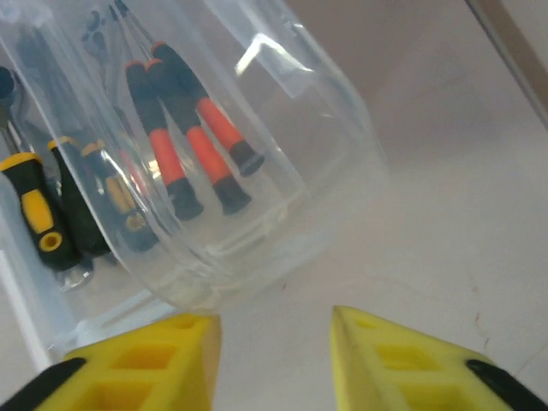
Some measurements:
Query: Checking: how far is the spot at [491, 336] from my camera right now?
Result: 28.2 cm
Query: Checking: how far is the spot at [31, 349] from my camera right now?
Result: 22.6 cm
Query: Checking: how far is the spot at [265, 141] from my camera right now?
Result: 30.4 cm
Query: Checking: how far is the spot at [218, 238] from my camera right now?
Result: 26.3 cm
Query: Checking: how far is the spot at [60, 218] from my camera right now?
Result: 22.8 cm
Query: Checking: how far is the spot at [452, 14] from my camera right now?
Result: 41.9 cm
